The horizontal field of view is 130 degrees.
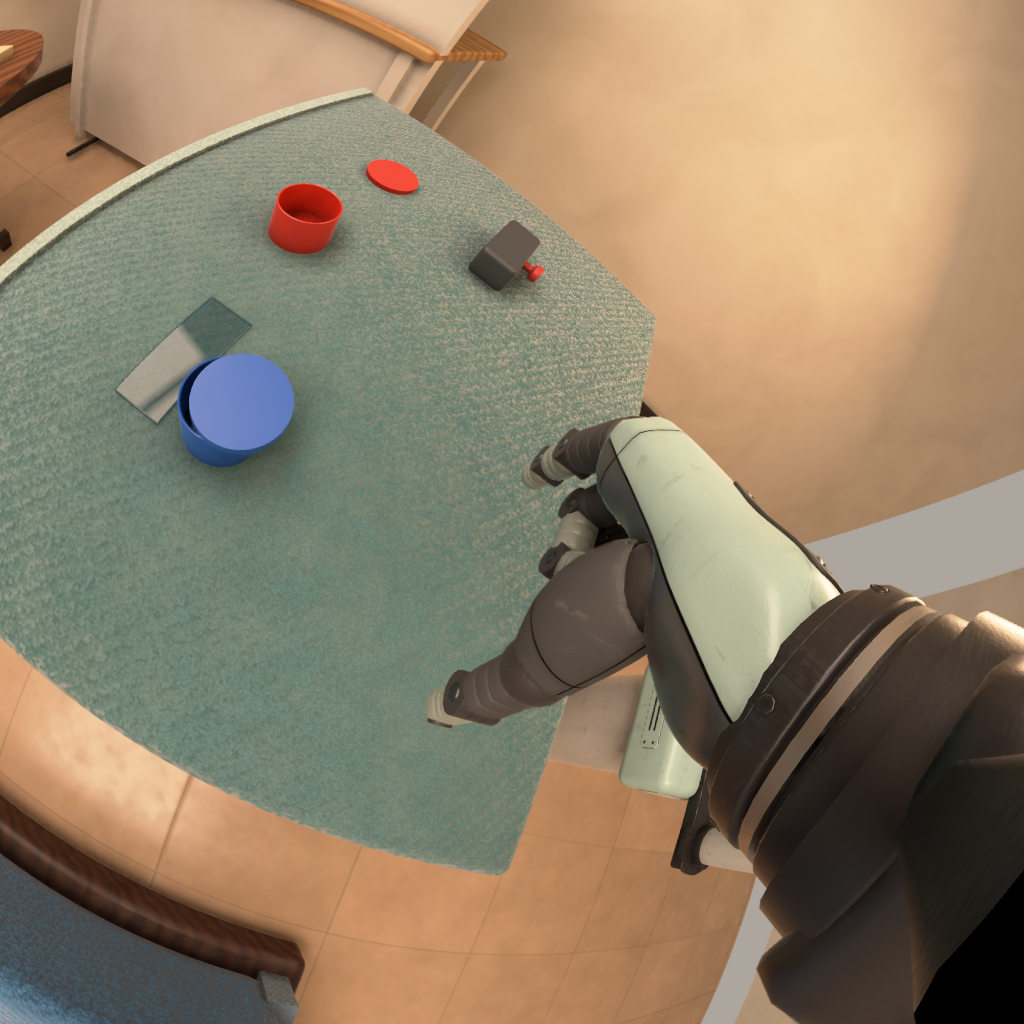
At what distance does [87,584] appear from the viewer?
23.4cm

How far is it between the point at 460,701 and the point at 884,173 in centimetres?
171.9

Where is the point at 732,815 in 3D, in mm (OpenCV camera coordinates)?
(36, 49, 56)

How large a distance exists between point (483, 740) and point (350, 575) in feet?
0.651

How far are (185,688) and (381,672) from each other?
16.7 cm

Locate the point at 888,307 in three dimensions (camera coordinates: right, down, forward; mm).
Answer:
(1348, -732, 1107)

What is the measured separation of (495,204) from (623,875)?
201.8 cm

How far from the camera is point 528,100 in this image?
1021 mm

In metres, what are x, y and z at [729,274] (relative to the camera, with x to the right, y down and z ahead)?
(0.763, -0.833, 1.311)

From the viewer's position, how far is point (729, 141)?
93.5 centimetres

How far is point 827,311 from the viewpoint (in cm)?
124.7

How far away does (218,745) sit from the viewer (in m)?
0.262

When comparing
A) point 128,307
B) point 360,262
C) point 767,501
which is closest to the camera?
point 128,307

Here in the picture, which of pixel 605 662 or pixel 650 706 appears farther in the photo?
pixel 650 706

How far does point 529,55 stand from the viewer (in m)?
0.883

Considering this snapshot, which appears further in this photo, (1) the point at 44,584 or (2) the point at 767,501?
(2) the point at 767,501

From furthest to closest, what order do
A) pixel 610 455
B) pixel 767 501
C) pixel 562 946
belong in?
pixel 767 501
pixel 562 946
pixel 610 455

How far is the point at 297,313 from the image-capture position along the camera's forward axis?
15.89 inches

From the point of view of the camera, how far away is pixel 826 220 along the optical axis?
0.996m

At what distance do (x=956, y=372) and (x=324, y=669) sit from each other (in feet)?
7.174

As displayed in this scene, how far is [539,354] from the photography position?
0.599m

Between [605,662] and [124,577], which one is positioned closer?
[605,662]

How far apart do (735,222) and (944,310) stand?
87.5 cm
